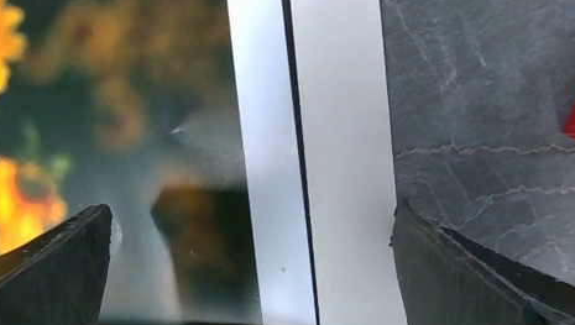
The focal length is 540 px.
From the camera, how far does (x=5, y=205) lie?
0.598ft

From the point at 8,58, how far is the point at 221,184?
89 millimetres

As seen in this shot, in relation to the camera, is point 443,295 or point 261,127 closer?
point 443,295

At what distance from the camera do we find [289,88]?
16.0 centimetres

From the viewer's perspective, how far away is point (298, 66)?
15.9 centimetres

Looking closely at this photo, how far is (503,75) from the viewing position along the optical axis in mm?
149

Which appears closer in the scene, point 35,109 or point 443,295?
point 443,295

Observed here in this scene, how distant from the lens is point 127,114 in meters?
0.171

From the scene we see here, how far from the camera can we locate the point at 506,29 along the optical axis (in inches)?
5.84

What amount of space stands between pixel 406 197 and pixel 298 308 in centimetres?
4.7

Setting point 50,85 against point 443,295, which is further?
point 50,85

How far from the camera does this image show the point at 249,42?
16.2 cm

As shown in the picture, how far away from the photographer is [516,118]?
0.149 metres

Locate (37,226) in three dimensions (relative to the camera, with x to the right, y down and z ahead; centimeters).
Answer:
(-8.7, 2.2, 18.0)

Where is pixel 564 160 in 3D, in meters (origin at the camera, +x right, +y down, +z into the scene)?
(0.074, -0.001, 0.147)

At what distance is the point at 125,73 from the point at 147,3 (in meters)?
0.024

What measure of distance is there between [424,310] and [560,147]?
0.062 metres

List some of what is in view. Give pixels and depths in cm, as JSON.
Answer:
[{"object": "mat", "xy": [328, 43], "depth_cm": 15.7}]
